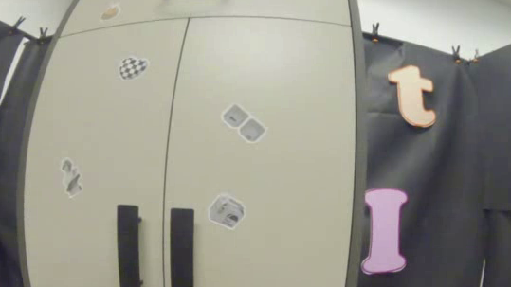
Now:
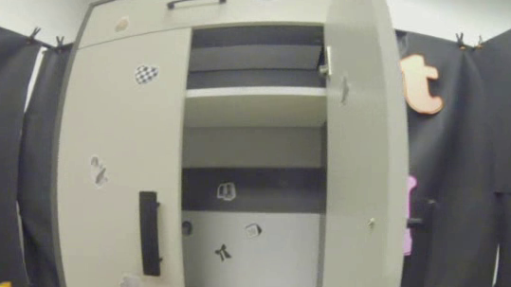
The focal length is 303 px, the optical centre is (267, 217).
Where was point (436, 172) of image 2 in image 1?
[427, 187]
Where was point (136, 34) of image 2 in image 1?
[125, 22]
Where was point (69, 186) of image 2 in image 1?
[38, 192]
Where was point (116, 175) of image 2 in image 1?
[90, 183]
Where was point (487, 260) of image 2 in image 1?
[473, 276]
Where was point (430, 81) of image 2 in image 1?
[425, 94]
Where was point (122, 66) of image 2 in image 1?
[107, 57]
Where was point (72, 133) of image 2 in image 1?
[45, 131]
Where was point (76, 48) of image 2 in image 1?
[57, 37]
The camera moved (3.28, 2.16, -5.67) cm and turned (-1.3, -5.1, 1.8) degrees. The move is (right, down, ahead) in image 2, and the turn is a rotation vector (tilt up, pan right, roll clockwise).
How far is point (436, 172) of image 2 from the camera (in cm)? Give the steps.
Same point in image 1: (427, 187)
Lens distortion: too large to triangulate
Estimated depth ≈ 93.1 cm
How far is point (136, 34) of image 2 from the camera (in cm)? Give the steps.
Same point in image 1: (125, 22)
Lens distortion: too large to triangulate
Estimated depth ≈ 41.9 cm
